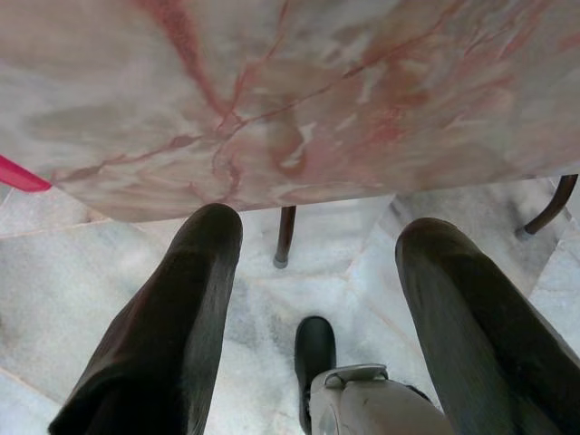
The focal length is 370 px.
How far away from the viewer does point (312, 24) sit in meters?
0.153

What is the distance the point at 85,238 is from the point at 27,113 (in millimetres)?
557

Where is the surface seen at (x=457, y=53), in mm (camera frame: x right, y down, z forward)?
(82, -83, 184)

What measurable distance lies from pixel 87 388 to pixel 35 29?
13.3 centimetres

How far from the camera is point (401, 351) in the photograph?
25.99 inches

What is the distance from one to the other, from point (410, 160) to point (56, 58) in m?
0.268

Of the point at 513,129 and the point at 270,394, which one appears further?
the point at 270,394

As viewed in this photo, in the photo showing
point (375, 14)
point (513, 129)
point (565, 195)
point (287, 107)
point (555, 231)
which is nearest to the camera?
point (375, 14)

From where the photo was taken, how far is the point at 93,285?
66.0 cm

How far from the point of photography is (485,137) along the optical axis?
11.66 inches

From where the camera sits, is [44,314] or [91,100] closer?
[91,100]

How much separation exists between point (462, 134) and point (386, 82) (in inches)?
4.63

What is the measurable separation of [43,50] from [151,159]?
11.0 centimetres

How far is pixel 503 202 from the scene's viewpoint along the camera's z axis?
0.733 m

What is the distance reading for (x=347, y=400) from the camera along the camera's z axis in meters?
0.327

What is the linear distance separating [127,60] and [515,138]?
0.299 meters

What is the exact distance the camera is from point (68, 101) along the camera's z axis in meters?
0.179

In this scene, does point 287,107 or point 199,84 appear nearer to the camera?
point 199,84

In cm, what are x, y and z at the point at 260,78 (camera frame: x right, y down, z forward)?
(-1.7, -6.9, 18.3)

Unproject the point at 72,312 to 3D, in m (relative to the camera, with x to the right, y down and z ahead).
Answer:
(-0.395, 0.169, 0.650)

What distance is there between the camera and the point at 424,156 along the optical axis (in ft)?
1.055

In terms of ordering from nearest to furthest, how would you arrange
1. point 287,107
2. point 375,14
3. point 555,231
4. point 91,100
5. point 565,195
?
point 375,14 < point 91,100 < point 287,107 < point 565,195 < point 555,231

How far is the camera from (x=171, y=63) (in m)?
0.165
